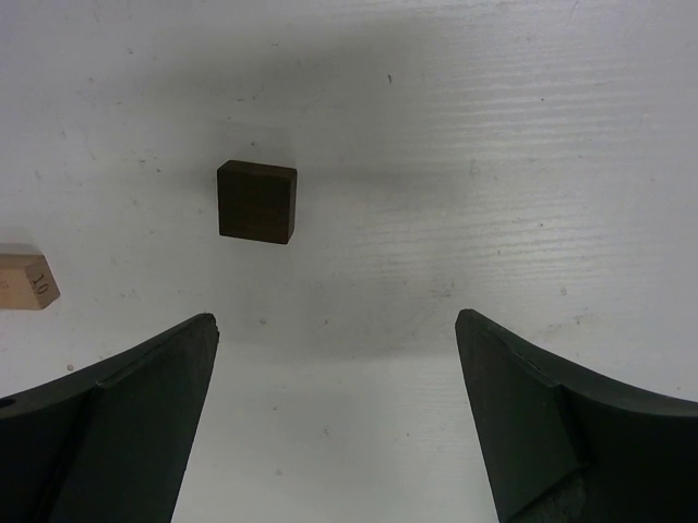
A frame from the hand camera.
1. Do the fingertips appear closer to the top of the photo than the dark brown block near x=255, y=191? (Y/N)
N
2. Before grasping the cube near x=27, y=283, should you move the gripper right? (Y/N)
N
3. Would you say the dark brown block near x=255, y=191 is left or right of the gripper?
left
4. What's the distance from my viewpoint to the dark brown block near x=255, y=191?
17.2 cm
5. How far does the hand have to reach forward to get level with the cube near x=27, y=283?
4.6 cm
